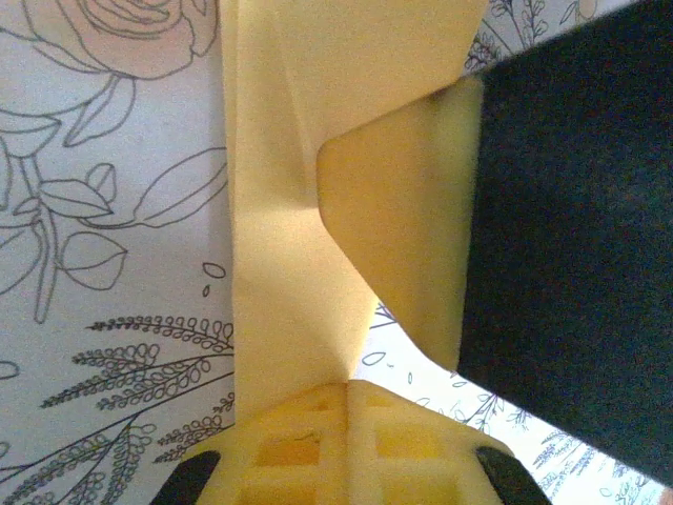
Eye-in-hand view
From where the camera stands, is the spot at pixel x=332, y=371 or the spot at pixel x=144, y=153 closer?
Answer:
the spot at pixel x=144, y=153
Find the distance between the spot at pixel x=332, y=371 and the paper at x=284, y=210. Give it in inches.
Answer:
about 1.5 inches
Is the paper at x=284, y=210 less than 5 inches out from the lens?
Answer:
yes
